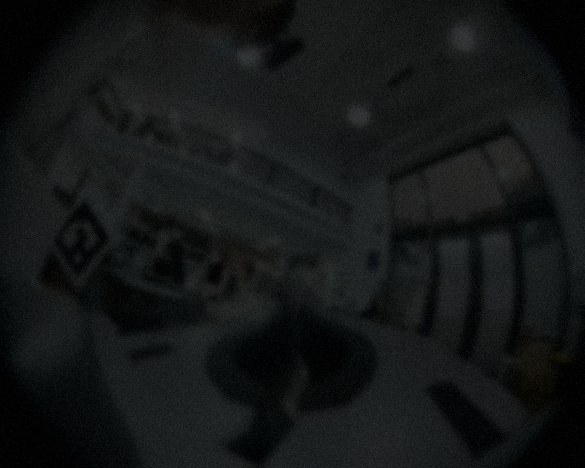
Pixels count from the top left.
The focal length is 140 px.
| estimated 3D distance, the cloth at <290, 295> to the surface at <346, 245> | 3.8 m |
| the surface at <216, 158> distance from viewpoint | 2.6 m |
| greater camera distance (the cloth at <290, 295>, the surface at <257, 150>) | the surface at <257, 150> |
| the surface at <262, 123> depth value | 3.2 m |
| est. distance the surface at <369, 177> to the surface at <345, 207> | 1.2 m |
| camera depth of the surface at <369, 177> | 3.8 m |
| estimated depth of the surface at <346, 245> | 3.7 m |
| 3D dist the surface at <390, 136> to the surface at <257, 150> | 3.6 m |
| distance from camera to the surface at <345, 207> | 4.1 m |
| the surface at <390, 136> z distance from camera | 2.8 m |
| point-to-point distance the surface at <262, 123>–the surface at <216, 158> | 1.8 m |
